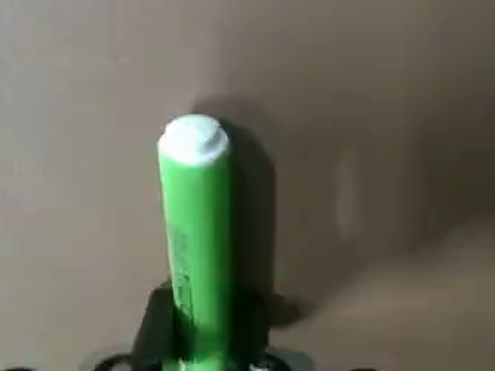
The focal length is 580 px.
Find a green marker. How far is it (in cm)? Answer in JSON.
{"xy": [193, 144], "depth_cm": 11.7}
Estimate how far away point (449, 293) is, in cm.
15.3
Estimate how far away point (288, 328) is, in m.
0.159
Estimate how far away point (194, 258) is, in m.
0.131
